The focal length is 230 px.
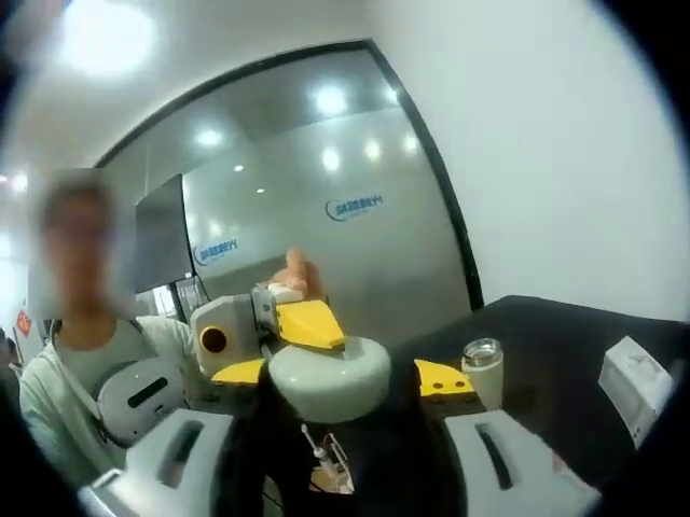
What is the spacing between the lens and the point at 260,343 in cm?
18.8

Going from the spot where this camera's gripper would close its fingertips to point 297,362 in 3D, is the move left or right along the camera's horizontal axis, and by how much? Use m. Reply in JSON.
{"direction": "left", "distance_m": 0.033}

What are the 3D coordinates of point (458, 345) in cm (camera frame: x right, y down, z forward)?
(32.4, 24.5, 54.4)

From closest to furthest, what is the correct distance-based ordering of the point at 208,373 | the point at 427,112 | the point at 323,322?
1. the point at 323,322
2. the point at 208,373
3. the point at 427,112

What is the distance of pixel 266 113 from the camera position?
919mm

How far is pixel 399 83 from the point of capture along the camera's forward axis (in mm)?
908

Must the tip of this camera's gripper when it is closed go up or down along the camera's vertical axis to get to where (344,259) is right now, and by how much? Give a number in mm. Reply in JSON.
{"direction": "up", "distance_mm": 50}

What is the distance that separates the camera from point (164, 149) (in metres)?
0.90

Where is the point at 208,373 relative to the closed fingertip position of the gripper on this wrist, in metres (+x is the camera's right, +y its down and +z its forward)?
(-0.139, 0.055, 0.042)

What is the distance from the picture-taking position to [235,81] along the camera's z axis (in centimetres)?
91.5

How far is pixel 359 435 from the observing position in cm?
32.9

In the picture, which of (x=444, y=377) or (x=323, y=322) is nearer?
(x=444, y=377)

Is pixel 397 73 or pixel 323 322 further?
pixel 397 73

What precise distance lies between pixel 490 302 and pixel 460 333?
39.6 centimetres

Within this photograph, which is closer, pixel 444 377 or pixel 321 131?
pixel 444 377

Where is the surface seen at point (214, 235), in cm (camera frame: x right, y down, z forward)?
(-57.8, -10.1, 90.5)

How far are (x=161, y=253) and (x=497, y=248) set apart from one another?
1248 mm

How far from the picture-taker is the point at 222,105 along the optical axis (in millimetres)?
911

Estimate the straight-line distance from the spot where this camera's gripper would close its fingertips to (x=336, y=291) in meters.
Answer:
0.81

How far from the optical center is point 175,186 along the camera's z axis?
60.8 centimetres

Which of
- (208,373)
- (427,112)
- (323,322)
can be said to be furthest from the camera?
(427,112)

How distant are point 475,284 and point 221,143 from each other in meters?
1.40

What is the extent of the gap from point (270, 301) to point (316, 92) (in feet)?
3.82

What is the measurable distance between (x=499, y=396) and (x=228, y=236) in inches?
40.94

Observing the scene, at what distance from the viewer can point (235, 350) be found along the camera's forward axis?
175 millimetres

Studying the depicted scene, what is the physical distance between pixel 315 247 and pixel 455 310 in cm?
70.0

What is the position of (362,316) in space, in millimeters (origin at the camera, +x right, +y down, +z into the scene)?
(85, 246, 933)
